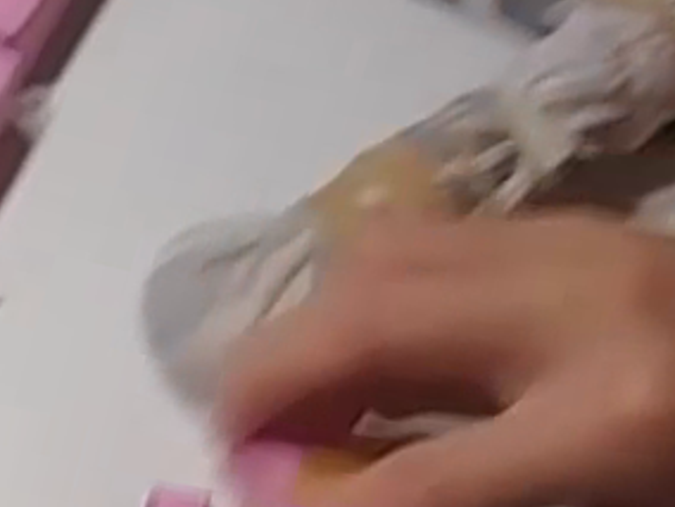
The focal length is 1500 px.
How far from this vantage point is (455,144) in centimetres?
32.5

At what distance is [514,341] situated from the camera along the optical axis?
0.270 m

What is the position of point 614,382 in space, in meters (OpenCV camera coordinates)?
(0.046, 0.021, 0.262)

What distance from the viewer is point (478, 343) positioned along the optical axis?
0.271 meters

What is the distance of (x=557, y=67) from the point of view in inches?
13.11

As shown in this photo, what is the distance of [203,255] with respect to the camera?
0.999 feet

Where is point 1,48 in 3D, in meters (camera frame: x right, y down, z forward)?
(-0.075, -0.046, 0.329)

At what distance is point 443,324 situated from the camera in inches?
10.67

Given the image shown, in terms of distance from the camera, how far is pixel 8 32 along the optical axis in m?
0.334

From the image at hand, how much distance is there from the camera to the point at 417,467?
0.886ft

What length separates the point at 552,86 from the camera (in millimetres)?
331

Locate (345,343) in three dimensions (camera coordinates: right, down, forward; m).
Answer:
(0.001, 0.016, 0.273)
